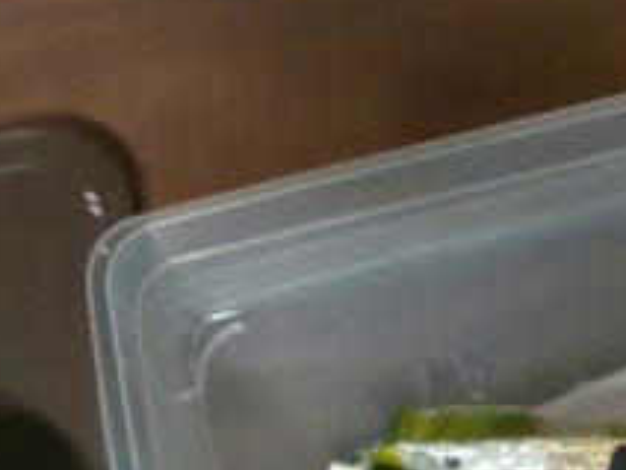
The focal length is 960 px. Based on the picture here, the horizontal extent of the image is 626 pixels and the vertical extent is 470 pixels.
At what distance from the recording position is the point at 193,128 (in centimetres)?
43.7

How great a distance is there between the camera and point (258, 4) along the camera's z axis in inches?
17.97

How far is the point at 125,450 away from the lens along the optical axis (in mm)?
290

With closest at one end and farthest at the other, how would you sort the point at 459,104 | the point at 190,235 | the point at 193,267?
the point at 190,235 → the point at 193,267 → the point at 459,104

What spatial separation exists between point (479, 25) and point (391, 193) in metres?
0.13

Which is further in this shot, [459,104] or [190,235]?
[459,104]

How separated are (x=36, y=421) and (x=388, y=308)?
0.501 ft

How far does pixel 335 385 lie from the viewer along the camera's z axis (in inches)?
15.37

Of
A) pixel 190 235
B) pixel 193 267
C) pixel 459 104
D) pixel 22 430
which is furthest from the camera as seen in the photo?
pixel 459 104

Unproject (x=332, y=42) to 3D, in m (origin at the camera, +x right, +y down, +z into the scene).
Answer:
(0.007, -0.088, 0.447)

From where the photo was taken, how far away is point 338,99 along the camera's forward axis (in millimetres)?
438

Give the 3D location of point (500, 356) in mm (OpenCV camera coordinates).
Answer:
(68, 45, 391)

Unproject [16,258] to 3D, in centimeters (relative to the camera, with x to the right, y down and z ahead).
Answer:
(-13.4, 1.1, 42.0)

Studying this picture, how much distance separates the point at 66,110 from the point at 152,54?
0.05 meters

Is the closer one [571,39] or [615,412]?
[615,412]

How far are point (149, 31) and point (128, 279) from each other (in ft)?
0.59

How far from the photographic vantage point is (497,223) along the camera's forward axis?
39.4 centimetres

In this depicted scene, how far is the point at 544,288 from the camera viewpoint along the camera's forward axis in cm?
39.8

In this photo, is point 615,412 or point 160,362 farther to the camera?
point 615,412

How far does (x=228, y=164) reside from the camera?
1.412 ft

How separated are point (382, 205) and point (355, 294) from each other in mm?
56

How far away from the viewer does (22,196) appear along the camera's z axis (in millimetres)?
429

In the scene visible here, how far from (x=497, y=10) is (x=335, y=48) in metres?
0.07
